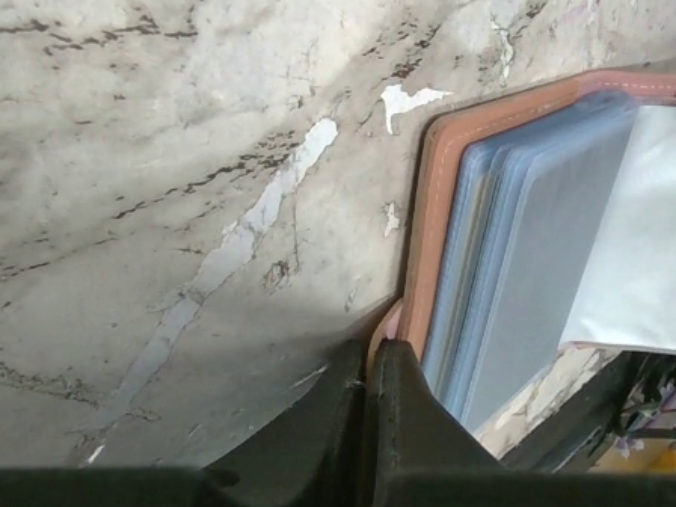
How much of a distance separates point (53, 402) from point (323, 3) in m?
0.070

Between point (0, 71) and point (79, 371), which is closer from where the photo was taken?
point (0, 71)

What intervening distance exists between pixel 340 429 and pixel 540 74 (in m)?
0.102

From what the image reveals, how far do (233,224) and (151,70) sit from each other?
2.9 cm

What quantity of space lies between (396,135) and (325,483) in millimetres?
72

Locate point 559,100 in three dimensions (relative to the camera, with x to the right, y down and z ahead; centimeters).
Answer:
(5.5, -3.8, 15.8)

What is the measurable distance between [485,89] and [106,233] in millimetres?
85

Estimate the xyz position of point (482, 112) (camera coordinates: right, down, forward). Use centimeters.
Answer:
(3.1, -3.0, 13.6)

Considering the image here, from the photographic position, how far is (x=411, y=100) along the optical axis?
12.3cm

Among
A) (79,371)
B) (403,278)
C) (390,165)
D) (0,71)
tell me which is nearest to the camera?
(0,71)

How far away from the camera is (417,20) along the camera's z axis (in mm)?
114

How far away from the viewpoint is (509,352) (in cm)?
17.8

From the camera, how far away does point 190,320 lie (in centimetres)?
11.0

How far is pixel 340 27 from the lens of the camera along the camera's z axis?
0.103m

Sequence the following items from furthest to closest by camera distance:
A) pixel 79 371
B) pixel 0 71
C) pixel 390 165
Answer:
pixel 390 165, pixel 79 371, pixel 0 71

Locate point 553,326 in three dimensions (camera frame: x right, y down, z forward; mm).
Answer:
(67, 23, 197)

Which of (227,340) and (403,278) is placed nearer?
(227,340)

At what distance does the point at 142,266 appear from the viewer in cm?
9.8

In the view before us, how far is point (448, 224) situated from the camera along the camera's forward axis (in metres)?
0.144

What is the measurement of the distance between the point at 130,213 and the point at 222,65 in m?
0.024

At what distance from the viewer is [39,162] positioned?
8.1 centimetres

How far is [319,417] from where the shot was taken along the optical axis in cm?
9.7

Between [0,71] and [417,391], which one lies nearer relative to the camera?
[0,71]
